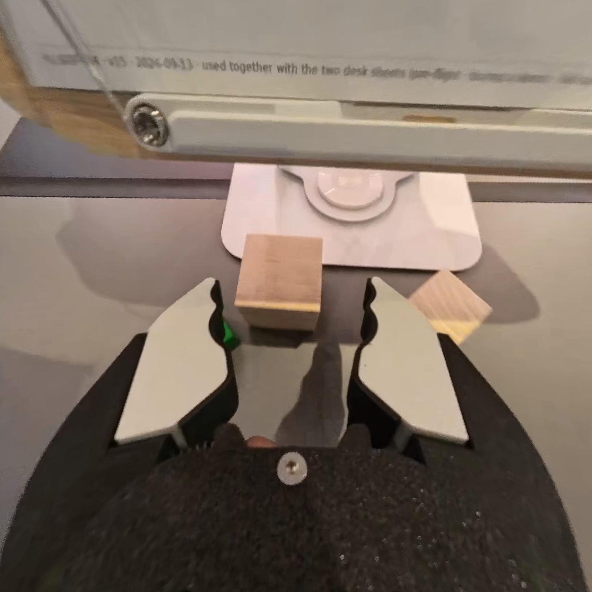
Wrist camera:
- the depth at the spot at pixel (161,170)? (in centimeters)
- 25 centimeters
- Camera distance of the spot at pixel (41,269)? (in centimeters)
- 21 centimeters
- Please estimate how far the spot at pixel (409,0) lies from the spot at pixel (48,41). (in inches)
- 5 inches
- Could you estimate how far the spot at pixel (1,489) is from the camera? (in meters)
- 0.15 meters
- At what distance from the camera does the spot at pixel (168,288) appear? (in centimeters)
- 21 centimeters
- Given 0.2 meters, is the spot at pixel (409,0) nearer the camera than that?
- yes
